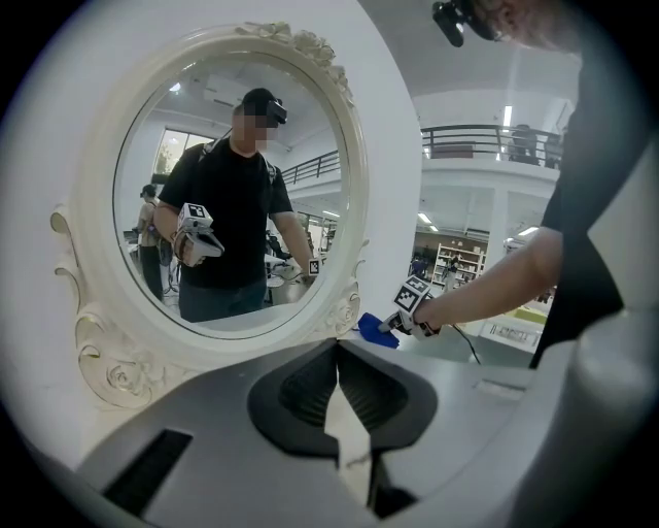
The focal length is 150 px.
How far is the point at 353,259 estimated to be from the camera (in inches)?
16.80

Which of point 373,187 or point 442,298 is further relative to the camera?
point 373,187

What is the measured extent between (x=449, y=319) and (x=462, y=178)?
3.088 meters

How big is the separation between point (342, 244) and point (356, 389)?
14.24 inches

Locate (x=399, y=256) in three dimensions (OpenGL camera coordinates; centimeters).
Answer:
(35.0, 3.3, -78.0)

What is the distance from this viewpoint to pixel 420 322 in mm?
352

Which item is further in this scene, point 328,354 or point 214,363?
point 214,363

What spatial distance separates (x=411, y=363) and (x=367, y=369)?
0.077 feet

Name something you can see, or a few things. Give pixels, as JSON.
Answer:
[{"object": "railed balcony", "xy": [484, 139]}]

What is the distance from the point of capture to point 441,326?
33.1 cm

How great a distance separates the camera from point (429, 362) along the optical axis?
6.3cm

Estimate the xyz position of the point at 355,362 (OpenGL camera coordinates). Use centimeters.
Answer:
(1.4, -5.9, -8.2)

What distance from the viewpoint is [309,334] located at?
0.364 metres

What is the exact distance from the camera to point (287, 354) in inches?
3.15

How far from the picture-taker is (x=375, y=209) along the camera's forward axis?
0.471m

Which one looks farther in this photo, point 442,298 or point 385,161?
point 385,161

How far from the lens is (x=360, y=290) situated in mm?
499

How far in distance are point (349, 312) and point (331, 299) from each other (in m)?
0.111
